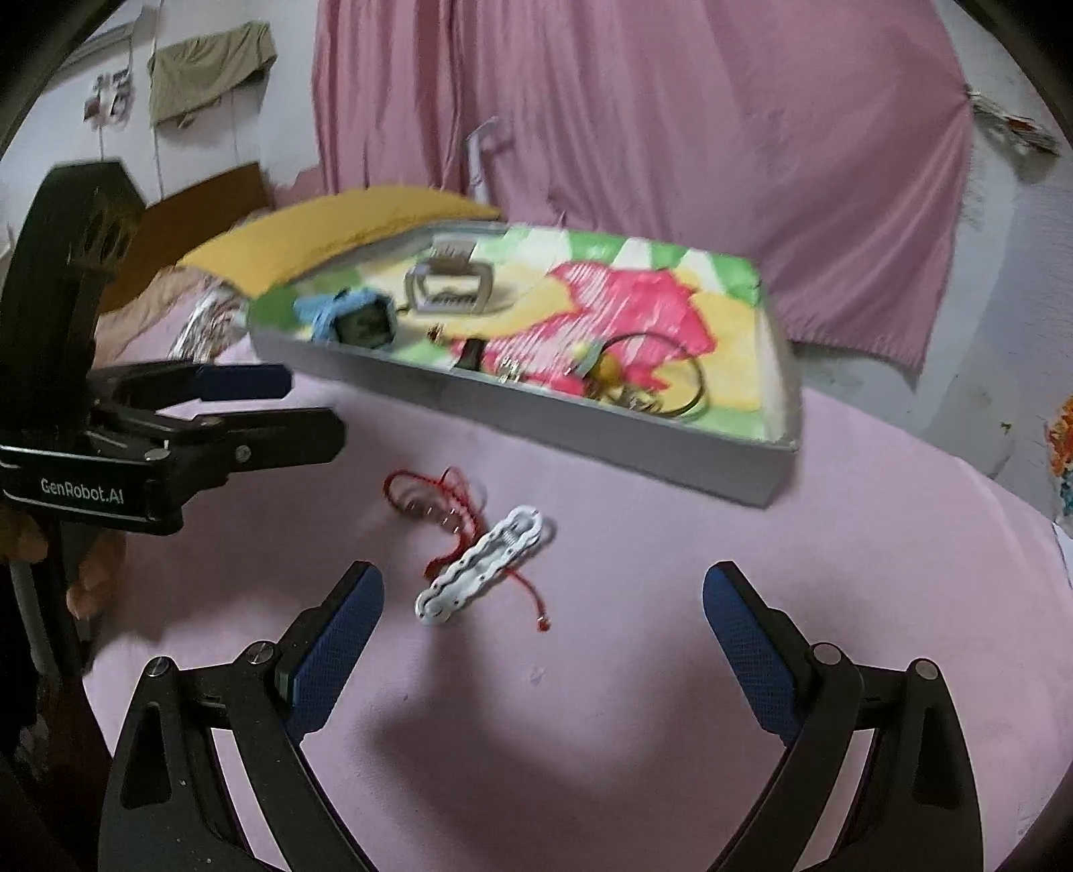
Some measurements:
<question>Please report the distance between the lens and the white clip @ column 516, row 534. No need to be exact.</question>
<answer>15 cm</answer>
